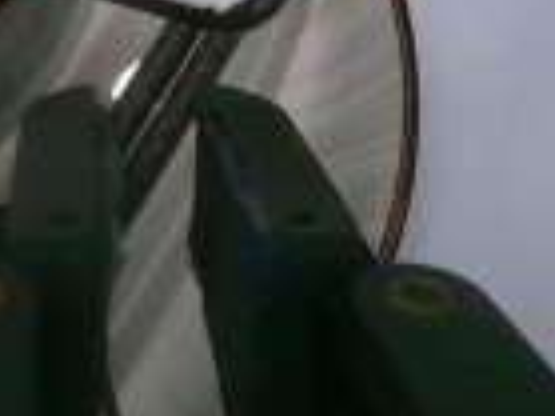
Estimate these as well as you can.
<question>Find which of the spot at [273, 366] and the spot at [489, 94] lies farther from the camera.
1: the spot at [489, 94] 2: the spot at [273, 366]</question>
<answer>1</answer>
<question>Find which of the spot at [141, 366] and the spot at [261, 310] lies farther from the camera.
1: the spot at [261, 310] 2: the spot at [141, 366]</question>
<answer>2</answer>
<question>Find which of the spot at [369, 326] and the spot at [53, 54] lies farther from the camera.
1: the spot at [53, 54] 2: the spot at [369, 326]</question>
<answer>1</answer>
